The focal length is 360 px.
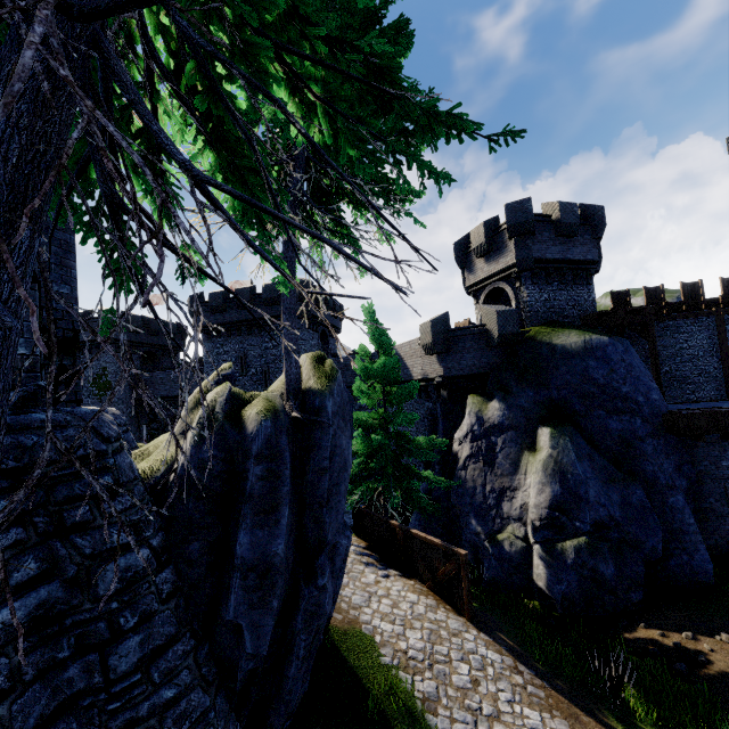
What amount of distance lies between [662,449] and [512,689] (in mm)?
11622

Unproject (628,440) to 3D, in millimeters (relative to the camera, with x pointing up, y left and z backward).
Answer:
(-3132, -10902, -15070)

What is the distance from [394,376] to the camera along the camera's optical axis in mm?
16234

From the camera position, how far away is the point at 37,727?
3.06 meters

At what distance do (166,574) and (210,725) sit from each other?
1.74 m

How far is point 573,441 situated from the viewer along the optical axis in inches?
572

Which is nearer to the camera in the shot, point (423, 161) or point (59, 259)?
point (423, 161)

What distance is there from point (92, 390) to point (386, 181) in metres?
38.6

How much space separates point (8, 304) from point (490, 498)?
55.2 feet

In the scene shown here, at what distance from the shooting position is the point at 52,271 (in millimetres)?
7383

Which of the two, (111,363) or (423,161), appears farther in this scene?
(111,363)

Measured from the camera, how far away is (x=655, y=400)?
52.4 ft

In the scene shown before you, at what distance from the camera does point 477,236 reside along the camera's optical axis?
22.2 meters

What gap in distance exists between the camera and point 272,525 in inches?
182

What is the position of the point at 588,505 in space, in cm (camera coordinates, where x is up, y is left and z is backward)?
(-510, -811, -1320)

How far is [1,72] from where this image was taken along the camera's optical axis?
4.42 feet

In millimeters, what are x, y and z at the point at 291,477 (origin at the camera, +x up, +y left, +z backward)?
(-1612, 1045, -5184)

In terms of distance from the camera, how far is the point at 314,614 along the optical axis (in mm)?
5484

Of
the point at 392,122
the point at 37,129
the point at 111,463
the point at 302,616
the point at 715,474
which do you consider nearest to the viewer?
the point at 37,129

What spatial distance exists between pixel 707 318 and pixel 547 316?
10.0 meters

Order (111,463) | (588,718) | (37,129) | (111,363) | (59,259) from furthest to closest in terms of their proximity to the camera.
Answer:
(111,363), (588,718), (59,259), (111,463), (37,129)

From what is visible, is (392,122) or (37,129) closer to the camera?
(37,129)

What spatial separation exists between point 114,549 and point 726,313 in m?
29.5
